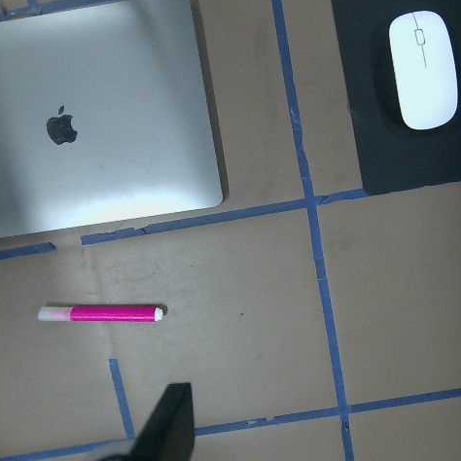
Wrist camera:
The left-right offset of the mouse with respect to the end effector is 108 mm to the right.
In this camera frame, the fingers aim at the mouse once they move up.
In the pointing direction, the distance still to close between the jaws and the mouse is 293 mm.
